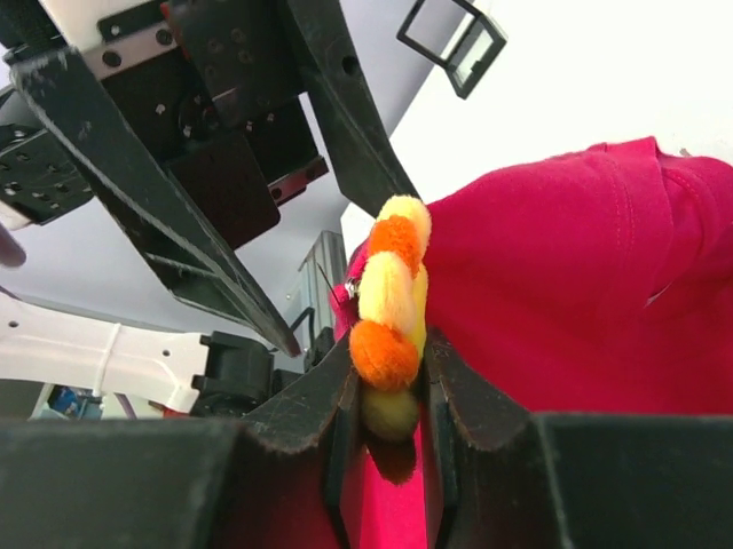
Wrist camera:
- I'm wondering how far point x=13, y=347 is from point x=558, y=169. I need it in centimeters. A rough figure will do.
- 46 centimeters
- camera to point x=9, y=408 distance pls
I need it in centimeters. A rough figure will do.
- 96 centimeters
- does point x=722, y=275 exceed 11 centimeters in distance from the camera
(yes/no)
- yes
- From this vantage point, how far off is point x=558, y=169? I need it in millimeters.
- 174 millimeters
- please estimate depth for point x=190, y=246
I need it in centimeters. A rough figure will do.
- 17 centimeters
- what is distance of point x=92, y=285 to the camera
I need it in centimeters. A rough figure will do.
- 79 centimeters
